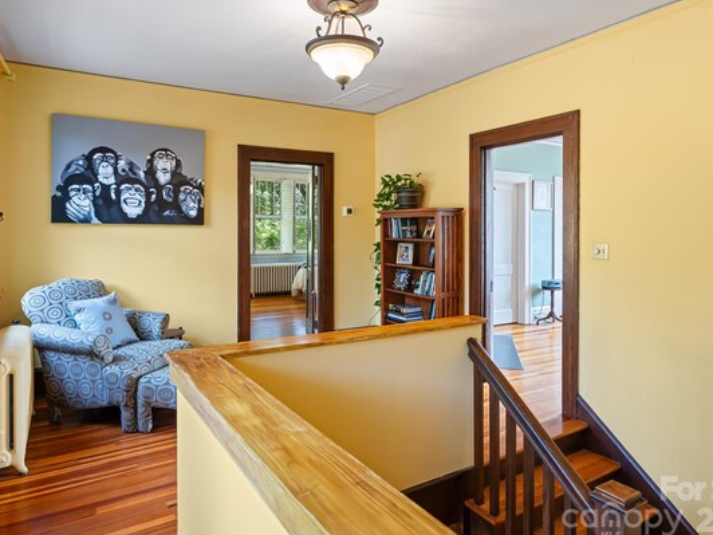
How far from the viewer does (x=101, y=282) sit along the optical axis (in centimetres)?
436

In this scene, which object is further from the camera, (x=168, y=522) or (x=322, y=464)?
(x=168, y=522)

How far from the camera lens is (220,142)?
16.1ft

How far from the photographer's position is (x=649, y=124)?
3.07 metres

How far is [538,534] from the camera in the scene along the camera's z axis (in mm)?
2902

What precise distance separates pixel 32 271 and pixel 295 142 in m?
2.63

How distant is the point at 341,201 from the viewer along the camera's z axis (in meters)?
5.61

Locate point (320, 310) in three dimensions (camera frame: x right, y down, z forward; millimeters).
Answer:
(-386, 470, 5554)

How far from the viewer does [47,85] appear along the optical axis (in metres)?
4.19

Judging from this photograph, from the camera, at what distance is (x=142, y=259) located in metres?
4.57

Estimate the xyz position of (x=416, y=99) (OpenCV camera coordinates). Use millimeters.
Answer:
(604, -1688, 5100)

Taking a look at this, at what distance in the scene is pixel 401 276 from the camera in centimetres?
519

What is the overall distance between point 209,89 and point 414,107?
200 cm

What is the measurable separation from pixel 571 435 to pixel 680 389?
2.43 feet

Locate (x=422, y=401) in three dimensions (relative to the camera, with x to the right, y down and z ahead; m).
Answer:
(0.35, 0.71, 2.66)

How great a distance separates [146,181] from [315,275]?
1966 millimetres

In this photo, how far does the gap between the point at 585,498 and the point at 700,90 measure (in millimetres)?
2311

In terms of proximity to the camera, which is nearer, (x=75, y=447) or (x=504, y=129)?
(x=75, y=447)

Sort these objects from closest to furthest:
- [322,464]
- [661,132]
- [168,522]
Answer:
[322,464]
[168,522]
[661,132]

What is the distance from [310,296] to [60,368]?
2.65m

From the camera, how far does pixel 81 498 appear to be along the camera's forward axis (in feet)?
8.85

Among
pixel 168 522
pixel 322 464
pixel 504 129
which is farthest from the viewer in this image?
pixel 504 129

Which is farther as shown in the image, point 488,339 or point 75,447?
point 488,339
